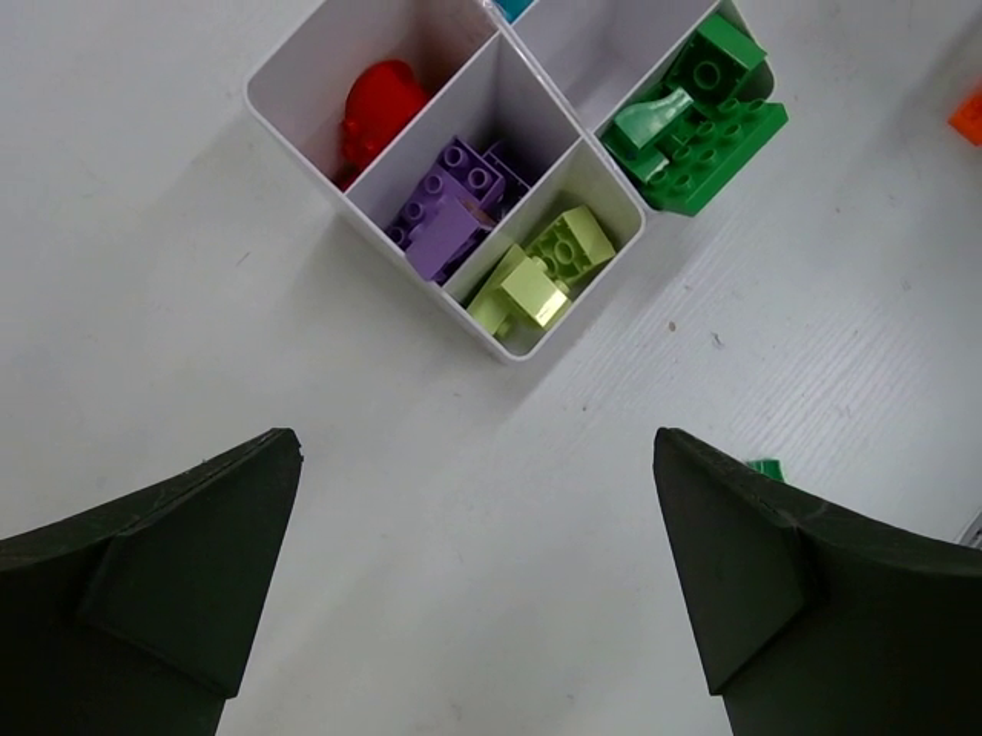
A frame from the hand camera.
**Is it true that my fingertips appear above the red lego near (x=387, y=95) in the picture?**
no

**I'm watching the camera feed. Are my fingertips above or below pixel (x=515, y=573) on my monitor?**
above

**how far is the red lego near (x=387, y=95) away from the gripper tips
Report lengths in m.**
0.190

